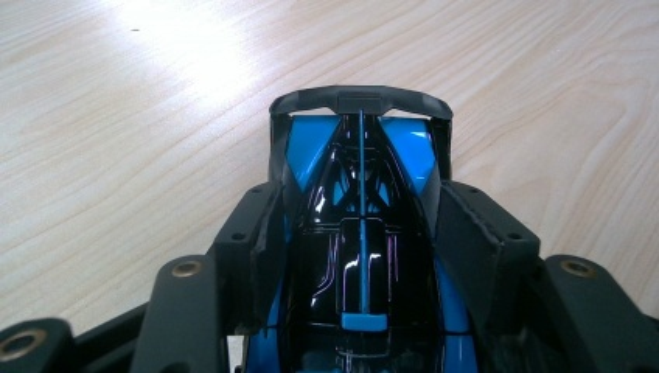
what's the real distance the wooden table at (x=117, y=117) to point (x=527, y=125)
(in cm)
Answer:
Looks like 20.6 cm.
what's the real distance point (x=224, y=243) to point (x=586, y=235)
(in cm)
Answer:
Looks like 14.4 cm.
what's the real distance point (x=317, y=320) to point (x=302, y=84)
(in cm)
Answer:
Looks like 13.4 cm.
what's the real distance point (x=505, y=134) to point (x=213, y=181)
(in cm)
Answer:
Looks like 14.1 cm.
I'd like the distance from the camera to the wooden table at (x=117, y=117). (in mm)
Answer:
It's about 168 mm away.
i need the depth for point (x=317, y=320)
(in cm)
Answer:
Depth: 8.2 cm.
